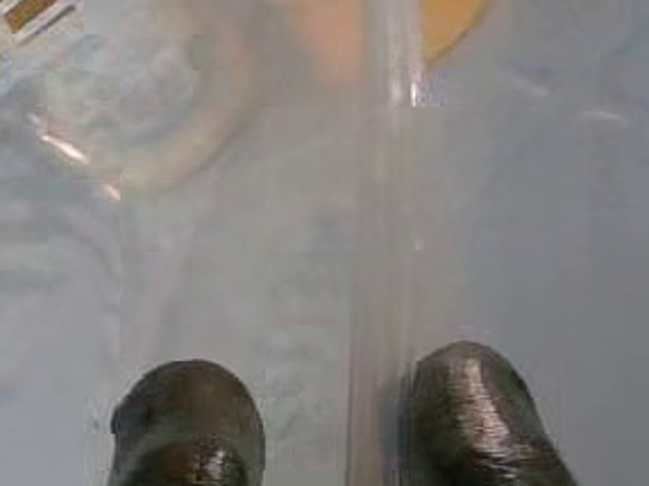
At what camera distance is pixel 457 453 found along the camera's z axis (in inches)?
2.95

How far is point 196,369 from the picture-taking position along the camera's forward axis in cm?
9.1

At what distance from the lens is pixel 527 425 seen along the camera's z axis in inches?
3.21

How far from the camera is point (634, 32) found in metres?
0.21

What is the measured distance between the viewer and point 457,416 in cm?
8.2

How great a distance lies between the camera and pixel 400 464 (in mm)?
85

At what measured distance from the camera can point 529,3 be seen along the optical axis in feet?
0.81
